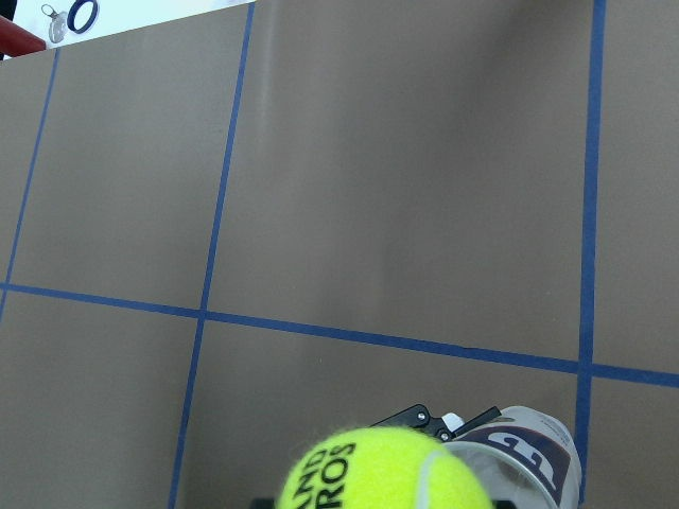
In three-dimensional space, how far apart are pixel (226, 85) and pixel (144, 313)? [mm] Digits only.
306

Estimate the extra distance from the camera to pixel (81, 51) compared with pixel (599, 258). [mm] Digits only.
377

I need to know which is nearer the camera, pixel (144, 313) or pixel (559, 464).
pixel (559, 464)

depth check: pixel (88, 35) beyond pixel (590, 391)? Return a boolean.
True

